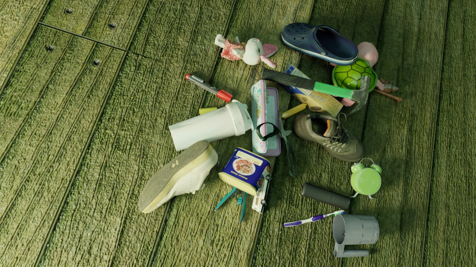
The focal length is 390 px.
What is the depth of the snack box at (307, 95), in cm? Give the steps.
Edges: (284, 71), (338, 114)
Actual size parallel to the image plane ~ 20.9 cm
Size in pixels = sqrt((338 - 284)**2 + (114 - 71)**2) = 69 px
Depth = focal length * actual size / size in pixels = 390 * 20.9 / 69 = 118.1 cm
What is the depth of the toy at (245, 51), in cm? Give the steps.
Edges: (214, 43), (277, 50)
Actual size parallel to the image plane ~ 18.8 cm
Size in pixels = sqrt((277 - 214)**2 + (50 - 43)**2) = 63 px
Depth = focal length * actual size / size in pixels = 390 * 18.8 / 63 = 116.4 cm
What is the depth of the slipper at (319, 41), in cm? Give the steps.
Edges: (282, 29), (358, 55)
Actual size parallel to the image plane ~ 24.7 cm
Size in pixels = sqrt((358 - 282)**2 + (55 - 29)**2) = 80 px
Depth = focal length * actual size / size in pixels = 390 * 24.7 / 80 = 120.4 cm
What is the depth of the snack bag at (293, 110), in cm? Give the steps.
Edges: (281, 117), (306, 104)
Actual size parallel to the image plane ~ 8.8 cm
Size in pixels = sqrt((306 - 281)**2 + (117 - 104)**2) = 28 px
Depth = focal length * actual size / size in pixels = 390 * 8.8 / 28 = 122.6 cm
